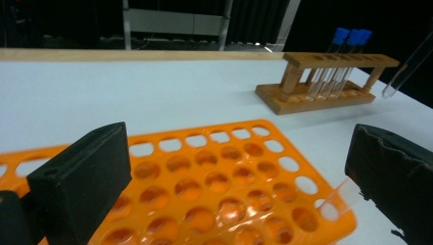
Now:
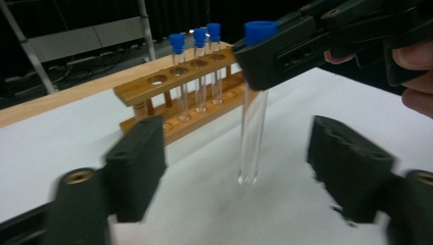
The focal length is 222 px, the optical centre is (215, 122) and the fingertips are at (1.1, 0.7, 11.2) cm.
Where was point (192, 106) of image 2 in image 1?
[318, 92]
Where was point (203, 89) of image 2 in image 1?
[332, 82]
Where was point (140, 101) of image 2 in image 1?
[303, 68]
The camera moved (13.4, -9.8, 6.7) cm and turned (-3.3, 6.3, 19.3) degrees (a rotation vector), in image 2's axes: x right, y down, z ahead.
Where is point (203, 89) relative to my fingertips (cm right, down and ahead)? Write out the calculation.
Same point in image 1: (332, 82)
Lens distortion: small
Without the rotation = (332, 82) rotated by (3.3, -6.3, -19.3) degrees = (284, 39)
Disparity in x = 284 - 203 = 81 px
Pixels from centre = 284 - 215 = 69 px
Depth = (focal length * move right - pixels from centre * move ahead) / disparity = (222 * 13.4 - 69 * 6.7) / 81 = (2974.8 - 462.3) / 81 = 2512.5 / 81 = 31.0 cm
Right of the camera = (x - centre x) * depth / focal length = (203 - 215) * 31.0 / 222 = -1.7 cm
Down from the camera = (y - centre y) * depth / focal length = (89 - 122) * 31.0 / 222 = -4.6 cm
From the fingertips = (right, down, depth) - fingertips = (-1.7, -4.6, 31.0) - (1.1, 0.7, 11.2) = (-2.8, -5.3, 19.8) cm
Would closing now pinch that exact spot? no
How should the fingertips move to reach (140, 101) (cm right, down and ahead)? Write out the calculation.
Same point in image 1: (303, 68)
Lens distortion: small
Without the rotation = (303, 68) rotated by (3.3, -6.3, -19.3) degrees = (253, 35)
Disparity in x = 253 - 140 = 113 px
Pixels from centre = 253 - 215 = 38 px
Depth = (focal length * move right - pixels from centre * move ahead) / disparity = (222 * 13.4 - 38 * 6.7) / 113 = (2974.8 - 254.6) / 113 = 2720.2 / 113 = 24.1 cm
Right of the camera = (x - centre x) * depth / focal length = (140 - 215) * 24.1 / 222 = -8.1 cm
Down from the camera = (y - centre y) * depth / focal length = (101 - 122) * 24.1 / 222 = -2.3 cm
From the fingertips = (right, down, depth) - fingertips = (-8.1, -2.3, 24.1) - (1.1, 0.7, 11.2) = (-9.2, -3.0, 12.9) cm
Would closing now pinch that exact spot? no
